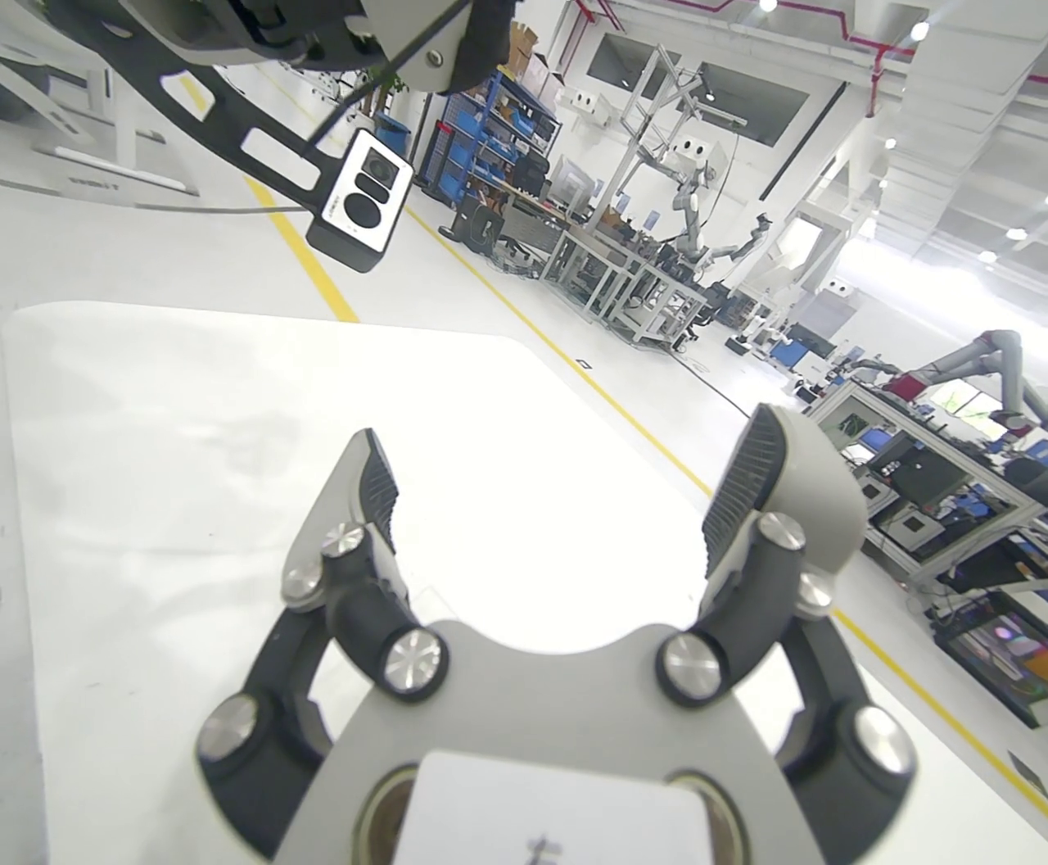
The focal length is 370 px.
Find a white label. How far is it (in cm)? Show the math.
Location: (471, 809)
Edge pixels: (408, 808), (704, 808)
Apparent span = 704 - 408 = 296 px
True span ≈ 3.5 cm
Depth = focal length · true span / apparent span = 370 · 3.5 / 296 = 4.4 cm
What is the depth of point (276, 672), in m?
0.063
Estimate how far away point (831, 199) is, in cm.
542.1
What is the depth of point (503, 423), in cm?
49.7
